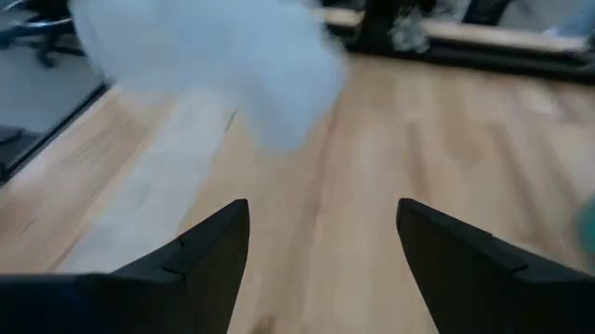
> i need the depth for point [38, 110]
140.3 cm, roughly.
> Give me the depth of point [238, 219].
8.7 cm or so.
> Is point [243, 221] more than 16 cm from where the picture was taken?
no
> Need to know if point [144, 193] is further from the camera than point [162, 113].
no
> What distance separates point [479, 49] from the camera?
Close to 50.8 cm.
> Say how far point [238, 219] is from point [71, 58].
Around 214.4 cm.
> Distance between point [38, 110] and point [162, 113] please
147.6 cm or so.
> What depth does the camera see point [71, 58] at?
I'd say 170.0 cm.
